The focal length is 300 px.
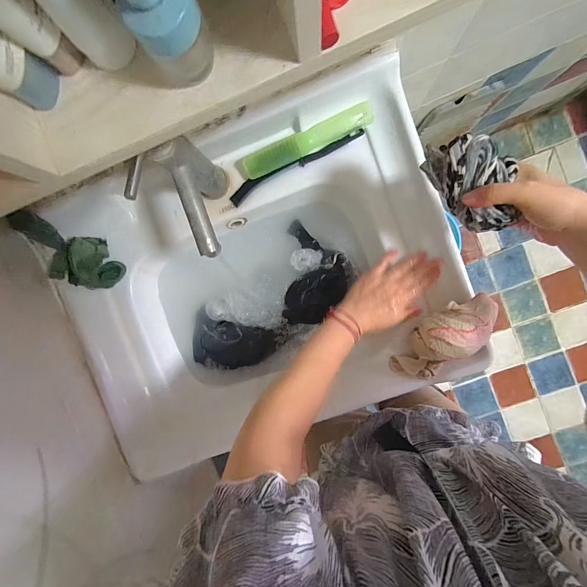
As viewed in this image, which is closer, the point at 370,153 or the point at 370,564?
the point at 370,564

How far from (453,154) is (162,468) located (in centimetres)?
60.9

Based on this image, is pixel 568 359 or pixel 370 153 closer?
pixel 370 153

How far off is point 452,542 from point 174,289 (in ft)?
1.71

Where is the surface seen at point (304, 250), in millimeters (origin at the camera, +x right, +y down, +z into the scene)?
(20, -78, 544)

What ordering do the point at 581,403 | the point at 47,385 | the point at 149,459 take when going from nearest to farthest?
the point at 47,385, the point at 149,459, the point at 581,403

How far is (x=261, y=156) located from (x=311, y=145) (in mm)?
77

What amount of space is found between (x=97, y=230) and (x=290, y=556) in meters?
0.52

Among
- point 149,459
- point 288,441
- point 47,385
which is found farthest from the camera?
point 149,459

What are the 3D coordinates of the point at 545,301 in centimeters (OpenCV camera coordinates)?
(98.9, 3.3, 119.1)

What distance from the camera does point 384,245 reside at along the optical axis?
0.48 metres

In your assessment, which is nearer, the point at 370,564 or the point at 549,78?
the point at 370,564

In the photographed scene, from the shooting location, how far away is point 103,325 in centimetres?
51.3

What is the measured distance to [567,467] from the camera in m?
1.24

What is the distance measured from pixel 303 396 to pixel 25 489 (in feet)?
1.21

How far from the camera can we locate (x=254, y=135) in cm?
46.6

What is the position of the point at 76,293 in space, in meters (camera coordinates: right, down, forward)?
(-0.353, 0.000, 0.495)

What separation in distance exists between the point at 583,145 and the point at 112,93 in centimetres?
156.4

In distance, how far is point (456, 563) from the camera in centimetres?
19.8

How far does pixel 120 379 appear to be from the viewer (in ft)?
1.69

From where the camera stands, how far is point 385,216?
47.5cm

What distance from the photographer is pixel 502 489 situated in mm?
265

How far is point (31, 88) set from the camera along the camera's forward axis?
229 millimetres
